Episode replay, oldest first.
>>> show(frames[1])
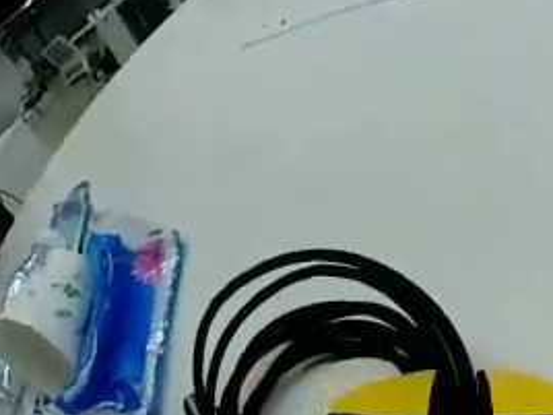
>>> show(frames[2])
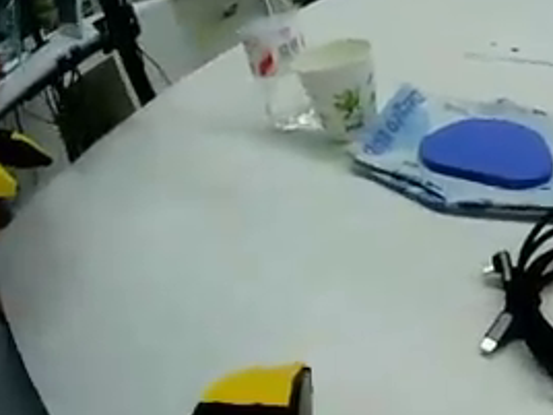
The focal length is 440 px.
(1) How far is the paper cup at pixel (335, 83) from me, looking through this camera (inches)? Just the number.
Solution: 14.0
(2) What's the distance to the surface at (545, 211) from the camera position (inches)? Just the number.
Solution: 9.6
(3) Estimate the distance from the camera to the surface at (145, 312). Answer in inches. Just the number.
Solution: 13.0
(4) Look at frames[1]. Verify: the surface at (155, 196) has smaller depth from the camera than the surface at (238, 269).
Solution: Nope
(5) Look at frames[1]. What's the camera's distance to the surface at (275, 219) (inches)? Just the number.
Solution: 10.1
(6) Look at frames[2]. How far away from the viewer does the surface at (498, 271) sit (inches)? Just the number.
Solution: 9.0
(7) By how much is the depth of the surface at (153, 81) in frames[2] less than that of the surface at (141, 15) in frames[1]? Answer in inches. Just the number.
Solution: 56.2
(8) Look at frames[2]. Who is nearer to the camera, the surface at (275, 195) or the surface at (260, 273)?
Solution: surface at (260, 273)
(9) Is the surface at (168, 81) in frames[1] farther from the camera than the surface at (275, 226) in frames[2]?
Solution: Yep
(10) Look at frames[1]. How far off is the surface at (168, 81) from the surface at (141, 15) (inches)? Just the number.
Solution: 134.0
